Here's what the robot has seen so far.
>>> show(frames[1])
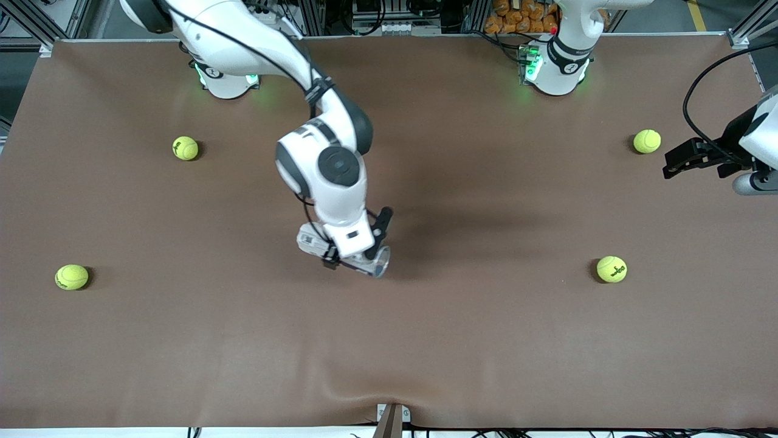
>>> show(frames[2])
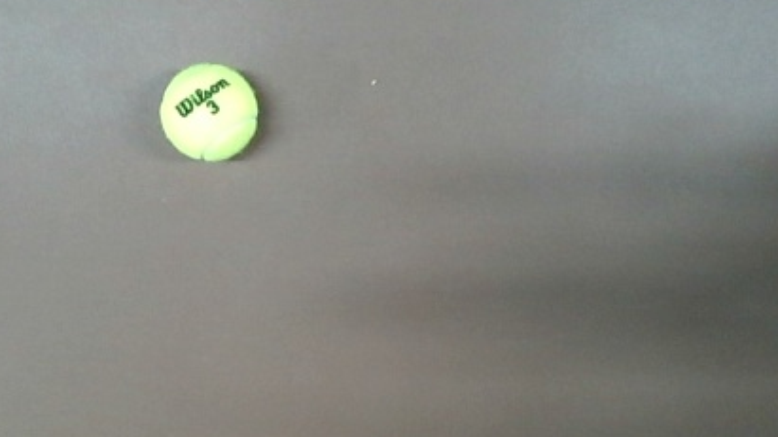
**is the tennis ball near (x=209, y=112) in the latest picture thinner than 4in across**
yes

